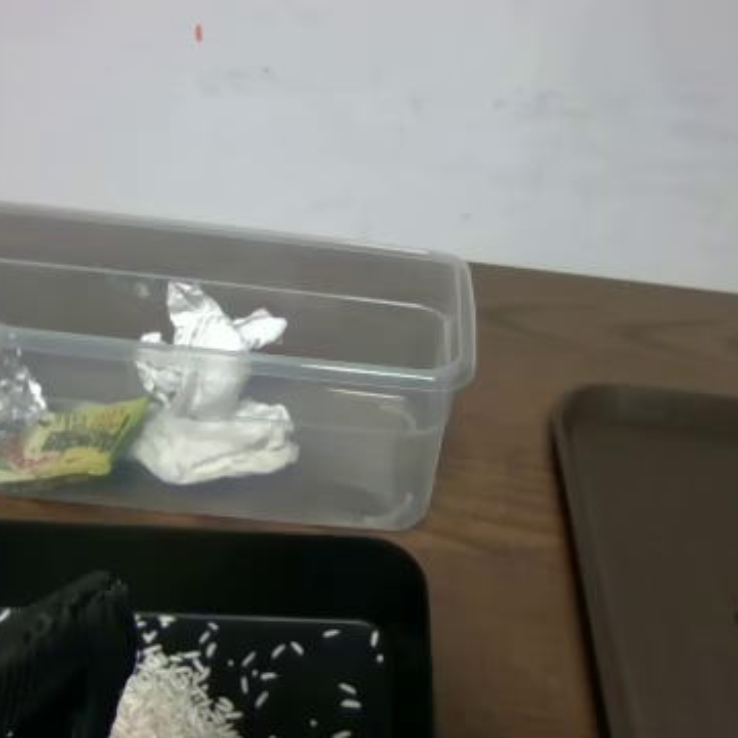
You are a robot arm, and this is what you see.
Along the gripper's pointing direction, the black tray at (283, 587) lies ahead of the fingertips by thirteen centimetres.
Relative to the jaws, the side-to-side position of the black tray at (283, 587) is six centimetres to the left.
